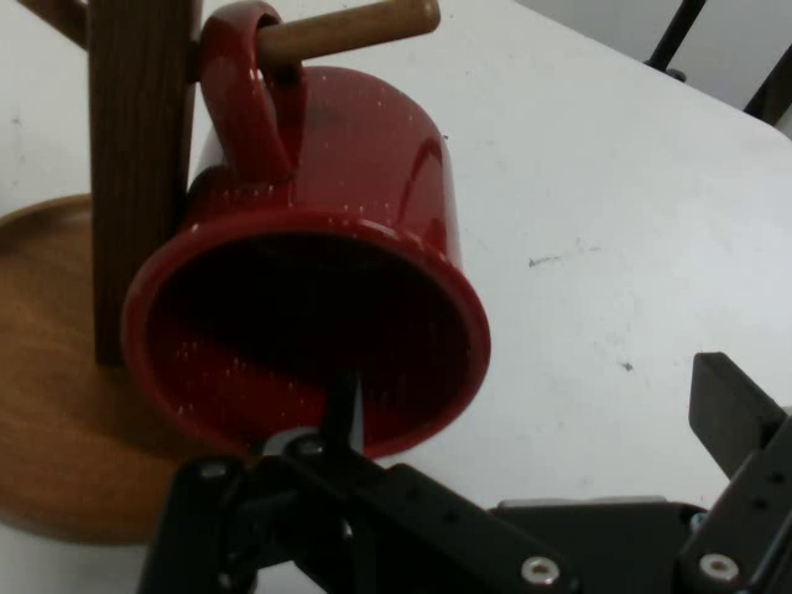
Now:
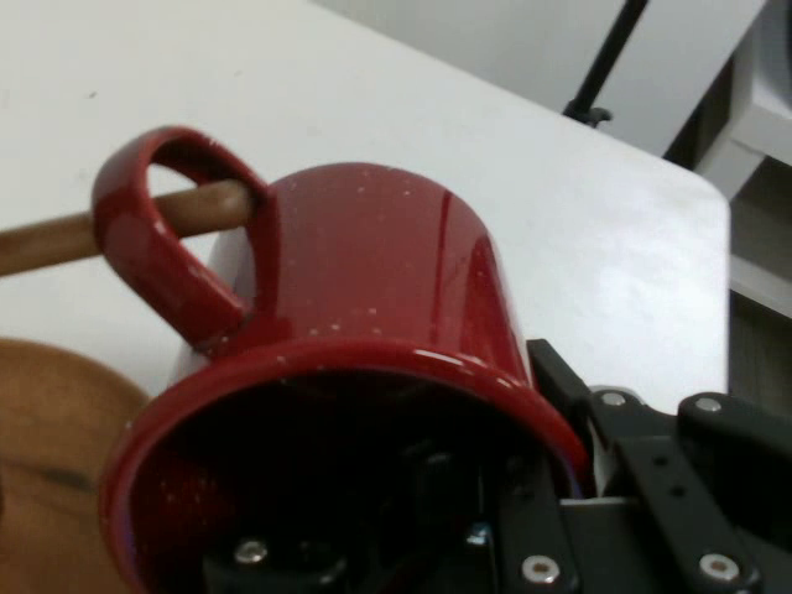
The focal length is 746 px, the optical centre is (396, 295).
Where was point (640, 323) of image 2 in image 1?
[718, 252]
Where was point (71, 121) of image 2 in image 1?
hidden
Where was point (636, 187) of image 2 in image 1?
[716, 135]
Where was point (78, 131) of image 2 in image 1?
hidden
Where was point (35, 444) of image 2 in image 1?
hidden
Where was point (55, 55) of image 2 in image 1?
out of view
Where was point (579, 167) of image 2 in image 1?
[662, 113]
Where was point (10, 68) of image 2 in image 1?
out of view
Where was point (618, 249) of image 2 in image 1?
[698, 187]
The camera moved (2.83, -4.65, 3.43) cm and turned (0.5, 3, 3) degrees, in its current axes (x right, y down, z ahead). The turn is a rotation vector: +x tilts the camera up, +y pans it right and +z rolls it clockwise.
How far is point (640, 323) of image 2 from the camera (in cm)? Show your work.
Match in image 1: (718, 252)
Lens distortion: small
Without the rotation = (718, 252) rotated by (-0.5, -3, -3) degrees = (670, 244)
Parallax in y = 244 - 323 = -79 px
Pixels from centre = 244 - 295 = -51 px
Depth = (focal length * move down - pixels from centre * move ahead) / parallax = (746 * (-4.65) - (-51) * 3.43) / (-79) = (-3468.9 - (-174.93)) / (-79) = -3293.97 / (-79) = 41.7 cm
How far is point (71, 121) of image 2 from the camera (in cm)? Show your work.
Match in image 1: hidden, so can't triangulate
Depth ≈ 39.4 cm
